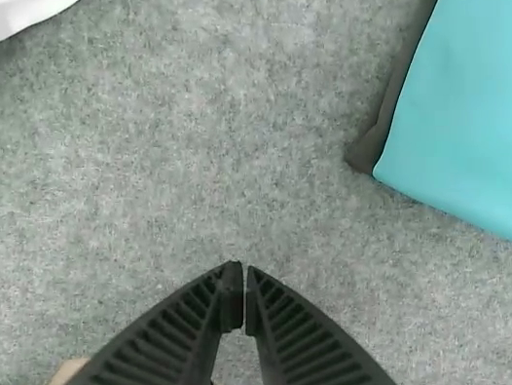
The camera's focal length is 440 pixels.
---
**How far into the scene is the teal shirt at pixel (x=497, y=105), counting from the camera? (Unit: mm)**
approximately 221 millimeters

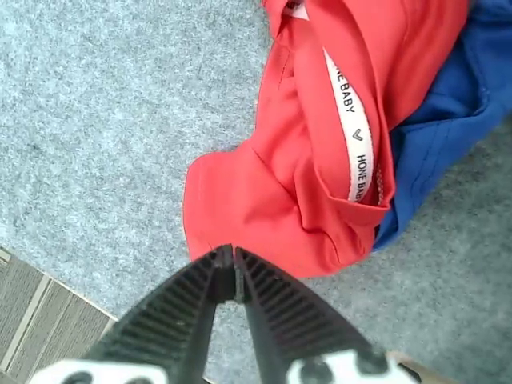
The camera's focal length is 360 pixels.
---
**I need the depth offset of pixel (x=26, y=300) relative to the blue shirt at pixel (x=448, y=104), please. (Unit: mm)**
approximately 954 millimeters

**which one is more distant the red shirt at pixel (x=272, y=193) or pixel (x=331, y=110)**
the red shirt at pixel (x=272, y=193)

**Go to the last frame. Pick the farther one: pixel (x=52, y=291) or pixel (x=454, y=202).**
pixel (x=52, y=291)

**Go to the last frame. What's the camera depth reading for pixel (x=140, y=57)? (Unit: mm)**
approximately 225 millimeters

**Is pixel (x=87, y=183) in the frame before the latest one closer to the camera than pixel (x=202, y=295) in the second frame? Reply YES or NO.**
NO

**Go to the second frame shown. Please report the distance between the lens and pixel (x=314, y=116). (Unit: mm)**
approximately 152 millimeters

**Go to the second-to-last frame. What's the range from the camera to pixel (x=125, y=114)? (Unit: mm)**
approximately 241 millimeters

